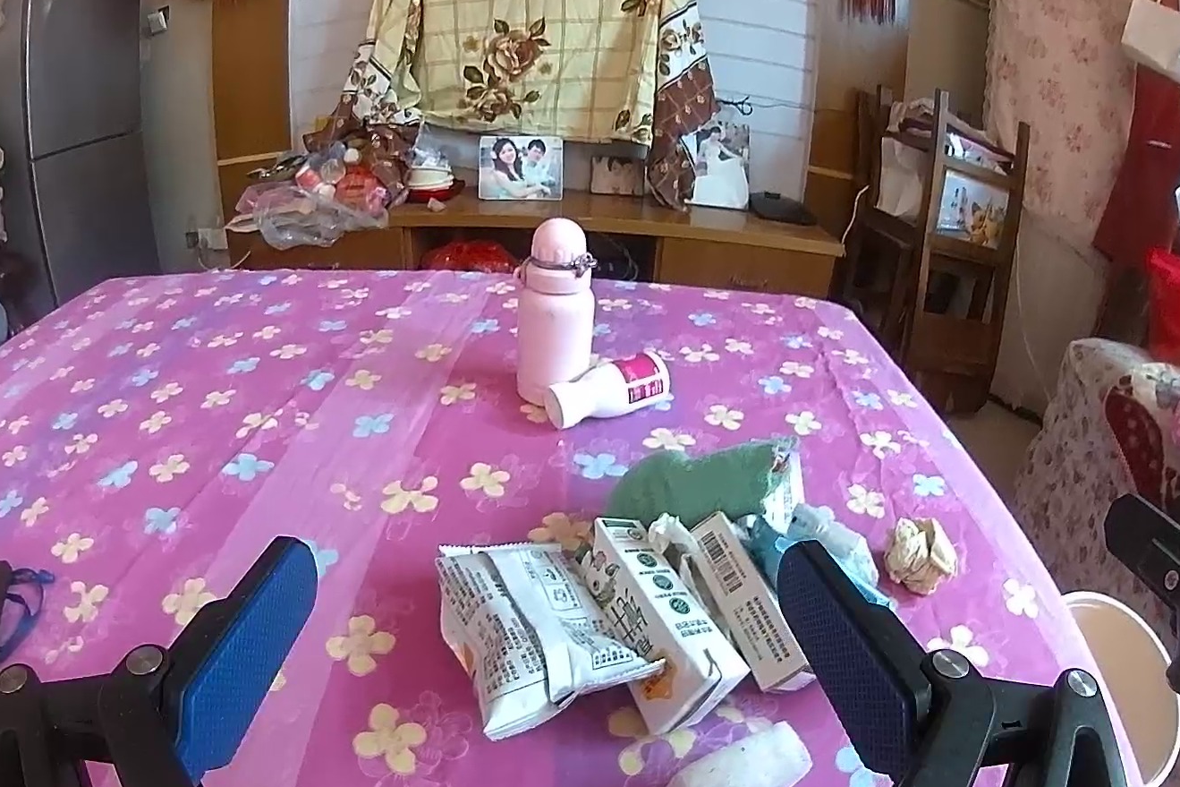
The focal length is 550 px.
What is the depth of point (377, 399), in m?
0.513
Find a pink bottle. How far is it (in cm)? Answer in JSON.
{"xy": [556, 301], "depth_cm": 45.8}
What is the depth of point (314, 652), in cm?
27.1
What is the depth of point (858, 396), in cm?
54.2
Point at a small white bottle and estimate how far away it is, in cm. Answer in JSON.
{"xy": [616, 386], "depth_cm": 47.2}
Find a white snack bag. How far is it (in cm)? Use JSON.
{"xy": [522, 624], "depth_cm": 23.7}
